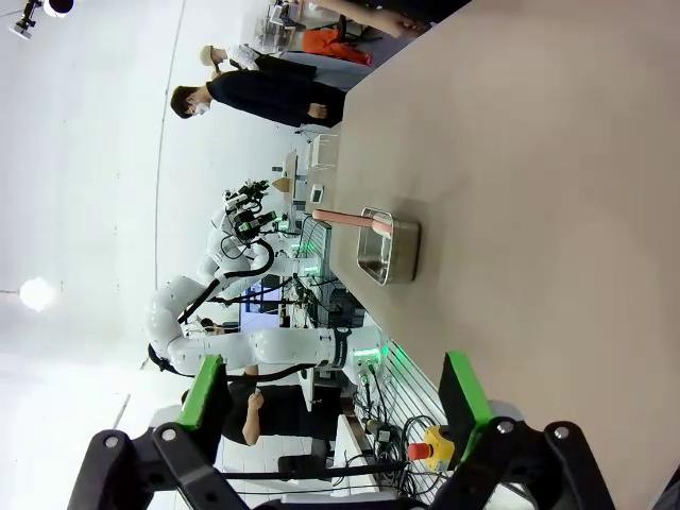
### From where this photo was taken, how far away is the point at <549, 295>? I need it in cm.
35.2 centimeters.

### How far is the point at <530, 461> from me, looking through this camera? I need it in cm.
8.3 centimeters.

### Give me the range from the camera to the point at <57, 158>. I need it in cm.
386.1 centimeters.

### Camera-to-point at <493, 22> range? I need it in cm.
43.3 centimeters.

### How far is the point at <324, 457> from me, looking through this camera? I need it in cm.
320.7 centimeters.

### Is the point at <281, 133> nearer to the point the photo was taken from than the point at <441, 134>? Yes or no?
No.

